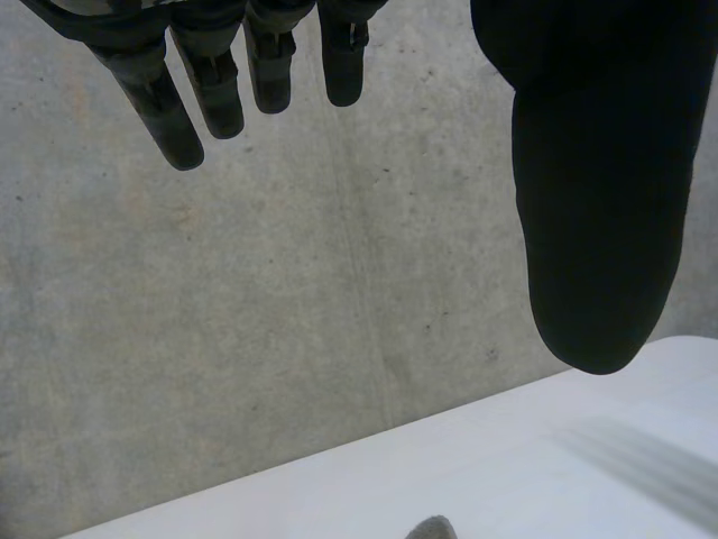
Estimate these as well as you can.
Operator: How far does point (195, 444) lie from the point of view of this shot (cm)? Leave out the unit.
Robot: 66.3
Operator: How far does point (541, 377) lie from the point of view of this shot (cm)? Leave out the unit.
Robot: 82.8
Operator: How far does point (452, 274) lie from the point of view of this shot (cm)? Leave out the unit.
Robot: 76.9
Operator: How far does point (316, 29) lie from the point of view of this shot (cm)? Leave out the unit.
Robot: 68.7
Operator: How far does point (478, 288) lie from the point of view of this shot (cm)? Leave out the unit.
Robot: 78.4
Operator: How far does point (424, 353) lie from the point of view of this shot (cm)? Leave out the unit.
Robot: 76.1
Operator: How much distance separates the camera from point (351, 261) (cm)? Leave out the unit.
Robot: 71.8
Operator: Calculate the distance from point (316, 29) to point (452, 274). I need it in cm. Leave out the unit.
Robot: 45.5
